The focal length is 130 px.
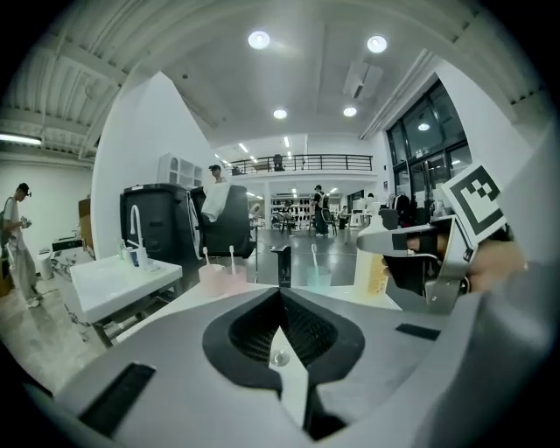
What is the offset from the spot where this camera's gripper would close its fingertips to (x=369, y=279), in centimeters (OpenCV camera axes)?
(26.6, 11.3, 22.1)

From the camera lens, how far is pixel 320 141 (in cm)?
554.9

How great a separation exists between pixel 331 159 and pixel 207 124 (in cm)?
612.3

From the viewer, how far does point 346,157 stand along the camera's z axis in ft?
17.74

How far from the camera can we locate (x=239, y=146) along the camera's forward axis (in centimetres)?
606.8

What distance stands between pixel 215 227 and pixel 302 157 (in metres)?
6.06

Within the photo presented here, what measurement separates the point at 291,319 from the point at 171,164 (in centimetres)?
279.4

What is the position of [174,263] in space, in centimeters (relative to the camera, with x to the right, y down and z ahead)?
(-86.8, 33.7, 92.3)

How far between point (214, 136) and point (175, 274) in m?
7.39

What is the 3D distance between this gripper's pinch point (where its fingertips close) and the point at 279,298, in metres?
0.02

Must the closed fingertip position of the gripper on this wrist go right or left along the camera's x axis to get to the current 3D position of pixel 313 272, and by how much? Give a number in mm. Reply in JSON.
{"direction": "right", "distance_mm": 104}

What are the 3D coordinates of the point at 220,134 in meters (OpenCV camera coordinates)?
(-2.809, -4.432, 5.506)

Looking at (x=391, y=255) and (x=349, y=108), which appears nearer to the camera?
(x=391, y=255)

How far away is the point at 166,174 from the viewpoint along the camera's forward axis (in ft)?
5.89

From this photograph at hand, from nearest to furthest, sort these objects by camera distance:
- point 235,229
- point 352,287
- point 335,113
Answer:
1. point 352,287
2. point 235,229
3. point 335,113

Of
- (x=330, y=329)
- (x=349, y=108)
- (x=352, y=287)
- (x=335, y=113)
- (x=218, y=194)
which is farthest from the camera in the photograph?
(x=335, y=113)

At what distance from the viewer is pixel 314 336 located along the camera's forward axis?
2.49 inches

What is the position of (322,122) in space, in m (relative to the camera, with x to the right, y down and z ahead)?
(1.979, -4.497, 4.880)

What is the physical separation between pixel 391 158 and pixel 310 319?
6.82 meters

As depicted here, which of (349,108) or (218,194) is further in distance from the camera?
(349,108)

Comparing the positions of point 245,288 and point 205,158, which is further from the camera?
point 205,158

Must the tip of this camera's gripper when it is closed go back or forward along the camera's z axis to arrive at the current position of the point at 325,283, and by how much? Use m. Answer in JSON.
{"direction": "forward", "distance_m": 0.248}

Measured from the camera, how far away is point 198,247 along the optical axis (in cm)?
130.1

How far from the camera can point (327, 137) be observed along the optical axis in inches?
214.39

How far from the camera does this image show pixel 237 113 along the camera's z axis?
4.58m

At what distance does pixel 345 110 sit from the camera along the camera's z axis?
158.53 inches

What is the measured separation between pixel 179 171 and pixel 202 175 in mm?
733
